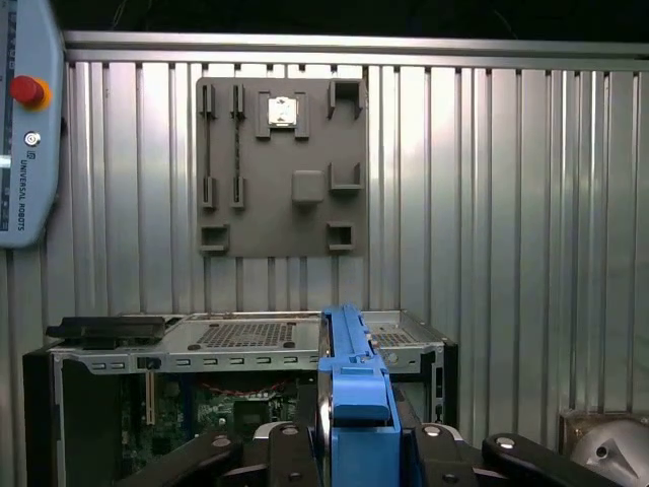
**Is point (171, 138) further away from the camera than the point at (355, 391)? Reply YES or NO.**
YES.

**Is the teach pendant at (25, 122) more distant from the camera than 700 mm? Reply YES or NO.**
NO.

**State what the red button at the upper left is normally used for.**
Stopping the robot in an emergency.

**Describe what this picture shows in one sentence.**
A robot gripper with a blue part between its fingers faces an open computer case, with a grey holder board mounted on a ridged metal wall behind it.

**Find the distance between point (429, 453) and the camera. I need it in millimeters.**
101 mm.

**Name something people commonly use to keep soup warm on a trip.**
A thermos flask.

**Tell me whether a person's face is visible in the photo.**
No, there isn't one.

